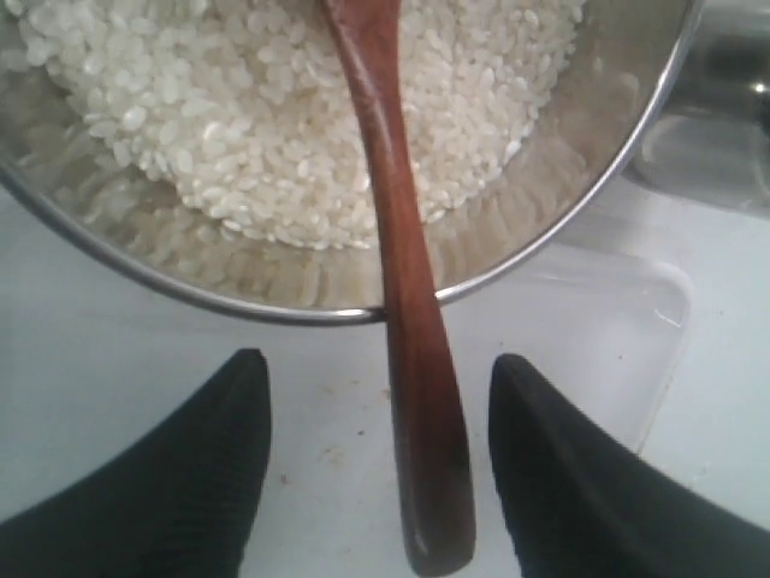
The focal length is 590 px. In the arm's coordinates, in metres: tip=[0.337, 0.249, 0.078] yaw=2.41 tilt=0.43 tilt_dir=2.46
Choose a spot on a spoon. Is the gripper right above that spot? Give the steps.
Spoon: at (402, 301)
Spot straight below the gripper: (381, 418)
Gap right in the image ≈ 0.000 m
Gap up in the image ≈ 0.028 m
Image right, in the arm's axes = (cos(yaw), sin(yaw)) = (cos(2.41), sin(2.41)) = (-0.744, 0.668)
Image up, in the arm's axes = (-sin(yaw), cos(yaw)) = (-0.668, -0.744)
Move = gap right × image right + gap up × image up = 0.000 × (-0.744, 0.668) + 0.028 × (-0.668, -0.744) = (-0.019, -0.021) m
Goal = tip + move = (0.337, 0.249) + (-0.019, -0.021) = (0.318, 0.228) m
Distance to move = √((-0.019)² + (-0.021)²) = 0.028 m
Lined up (within 0.02 m)? 0.028 ≥ 0.02, so no
